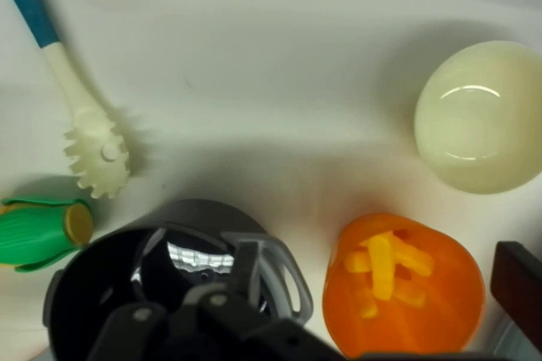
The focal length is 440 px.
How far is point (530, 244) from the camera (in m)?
0.283
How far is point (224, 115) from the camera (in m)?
0.269
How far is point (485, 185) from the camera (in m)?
0.241
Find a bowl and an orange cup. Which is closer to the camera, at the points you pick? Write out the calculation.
Bowl: pixel (491, 114), depth ≈ 24.9 cm
Orange cup: pixel (431, 327), depth ≈ 22.4 cm
Depths: 22.4 < 24.9
Closer: orange cup
